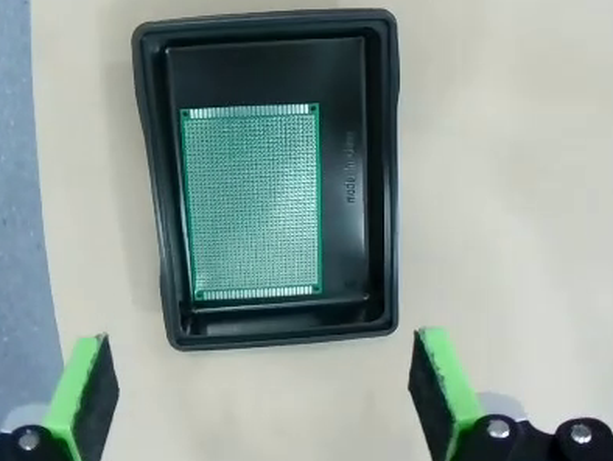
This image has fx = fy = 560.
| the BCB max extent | 118 millimetres. |
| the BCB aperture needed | 82 millimetres. |
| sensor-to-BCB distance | 328 millimetres. |
